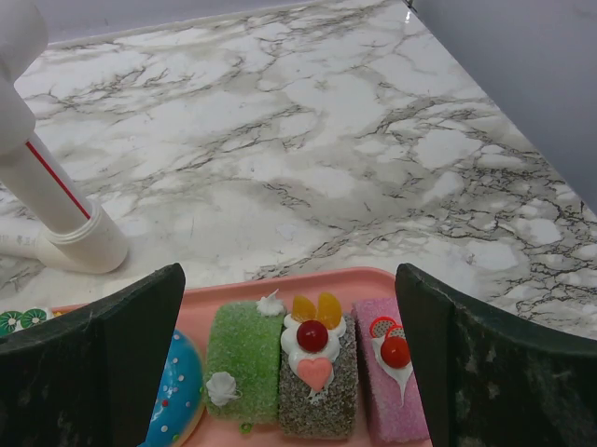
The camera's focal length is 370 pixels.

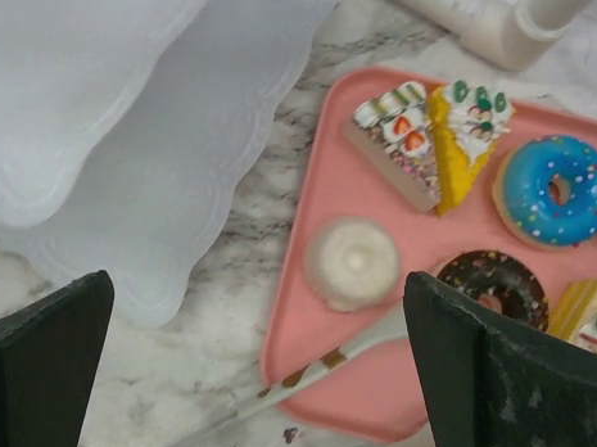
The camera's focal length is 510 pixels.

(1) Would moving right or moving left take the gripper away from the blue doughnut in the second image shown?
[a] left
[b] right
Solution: a
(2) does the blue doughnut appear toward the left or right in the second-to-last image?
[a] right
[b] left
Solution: b
